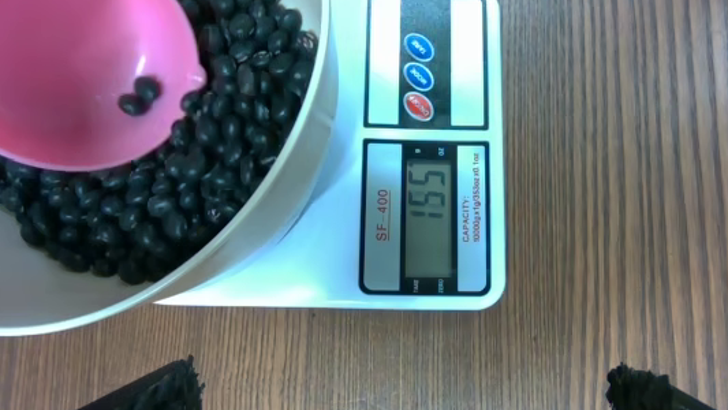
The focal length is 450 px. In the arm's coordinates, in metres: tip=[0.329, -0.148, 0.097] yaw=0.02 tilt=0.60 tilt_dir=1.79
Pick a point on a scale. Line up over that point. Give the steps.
Scale: pixel (392, 245)
Where the gripper would land: (445, 338)
Gap right in the picture ~ -0.021 m
Gap up in the picture ~ 0.040 m
Picture right, in the arm's axes = (cos(yaw), sin(yaw)) = (cos(0.02), sin(0.02)) = (1.000, 0.020)
Picture up, in the arm's axes = (-sin(yaw), cos(yaw)) = (-0.020, 1.000)
Move = gap right * picture right + gap up * picture up = -0.021 * (1.000, 0.020) + 0.040 * (-0.020, 1.000) = (-0.022, 0.040) m
New position = tip + move = (0.329, -0.148) + (-0.022, 0.040) = (0.307, -0.108) m
Distance to move = sqrt((-0.022)**2 + 0.040**2) = 0.046 m
Already lined up (within 0.02 m)? 0.046 >= 0.02, so no
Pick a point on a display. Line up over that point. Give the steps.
Display: pixel (429, 174)
Where the gripper would land: (445, 338)
Gap right in the picture ~ -0.006 m
Gap up in the picture ~ 0.072 m
Picture right, in the arm's axes = (cos(yaw), sin(yaw)) = (cos(0.02), sin(0.02)) = (1.000, 0.020)
Picture up, in the arm's axes = (-sin(yaw), cos(yaw)) = (-0.020, 1.000)
Move = gap right * picture right + gap up * picture up = -0.006 * (1.000, 0.020) + 0.072 * (-0.020, 1.000) = (-0.007, 0.072) m
New position = tip + move = (0.329, -0.148) + (-0.007, 0.072) = (0.322, -0.076) m
Distance to move = sqrt((-0.007)**2 + 0.072**2) = 0.072 m
Already lined up (within 0.02 m)? 0.072 >= 0.02, so no
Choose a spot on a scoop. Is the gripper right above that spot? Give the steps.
Scoop: pixel (74, 38)
Where the gripper would land: (445, 338)
Gap right in the picture ~ -0.125 m
Gap up in the picture ~ 0.108 m
Picture right, in the arm's axes = (cos(yaw), sin(yaw)) = (cos(0.02), sin(0.02)) = (1.000, 0.020)
Picture up, in the arm's axes = (-sin(yaw), cos(yaw)) = (-0.020, 1.000)
Move = gap right * picture right + gap up * picture up = -0.125 * (1.000, 0.020) + 0.108 * (-0.020, 1.000) = (-0.127, 0.105) m
New position = tip + move = (0.329, -0.148) + (-0.127, 0.105) = (0.202, -0.043) m
Distance to move = sqrt((-0.127)**2 + 0.105**2) = 0.165 m
Lined up (within 0.02 m)? 0.165 >= 0.02, so no
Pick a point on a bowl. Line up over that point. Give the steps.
Bowl: pixel (37, 298)
Where the gripper would land: (445, 338)
Gap right in the picture ~ -0.124 m
Gap up in the picture ~ 0.017 m
Picture right, in the arm's axes = (cos(yaw), sin(yaw)) = (cos(0.02), sin(0.02)) = (1.000, 0.020)
Picture up, in the arm's axes = (-sin(yaw), cos(yaw)) = (-0.020, 1.000)
Move = gap right * picture right + gap up * picture up = -0.124 * (1.000, 0.020) + 0.017 * (-0.020, 1.000) = (-0.124, 0.015) m
New position = tip + move = (0.329, -0.148) + (-0.124, 0.015) = (0.205, -0.133) m
Distance to move = sqrt((-0.124)**2 + 0.015**2) = 0.125 m
Already lined up (within 0.02 m)? 0.125 >= 0.02, so no
